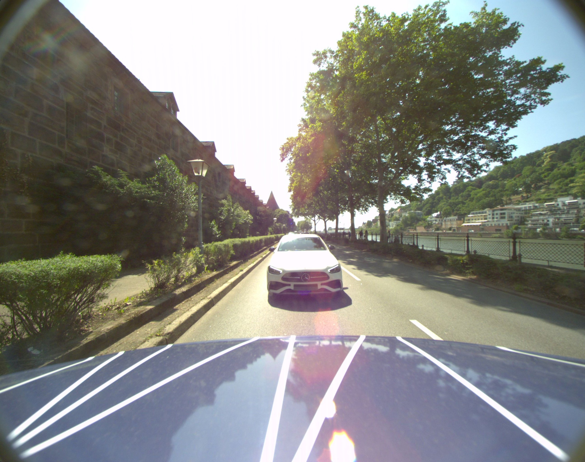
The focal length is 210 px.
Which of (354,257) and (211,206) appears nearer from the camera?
(354,257)

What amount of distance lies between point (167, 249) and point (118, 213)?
9.61 ft

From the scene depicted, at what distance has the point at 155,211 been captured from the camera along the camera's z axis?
28.3 ft

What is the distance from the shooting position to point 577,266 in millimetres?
7295

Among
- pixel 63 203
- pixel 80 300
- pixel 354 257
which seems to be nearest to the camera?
pixel 80 300

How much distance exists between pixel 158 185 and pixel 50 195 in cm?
368

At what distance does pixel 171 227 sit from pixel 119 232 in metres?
2.77

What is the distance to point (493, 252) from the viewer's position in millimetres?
10371

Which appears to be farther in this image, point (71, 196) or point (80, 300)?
point (71, 196)

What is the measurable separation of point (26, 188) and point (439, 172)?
25229mm

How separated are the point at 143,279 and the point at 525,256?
13840mm

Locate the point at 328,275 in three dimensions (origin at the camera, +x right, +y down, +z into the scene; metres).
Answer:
(0.79, 0.95, 4.67)

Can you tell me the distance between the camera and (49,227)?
6.56 m

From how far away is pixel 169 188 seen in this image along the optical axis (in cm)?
949

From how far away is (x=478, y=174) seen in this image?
654 inches

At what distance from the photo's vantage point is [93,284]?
98.6 inches

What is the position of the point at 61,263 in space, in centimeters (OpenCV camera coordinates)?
(-648, 83, 572)

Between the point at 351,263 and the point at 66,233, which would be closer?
the point at 66,233

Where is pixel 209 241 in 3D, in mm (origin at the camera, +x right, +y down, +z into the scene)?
(-6719, 673, 16338)

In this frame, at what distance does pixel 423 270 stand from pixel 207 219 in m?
14.6

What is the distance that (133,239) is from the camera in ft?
25.8

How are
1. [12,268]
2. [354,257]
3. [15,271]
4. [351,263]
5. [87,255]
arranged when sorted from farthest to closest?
[354,257], [351,263], [87,255], [12,268], [15,271]

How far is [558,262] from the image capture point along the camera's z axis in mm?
7809
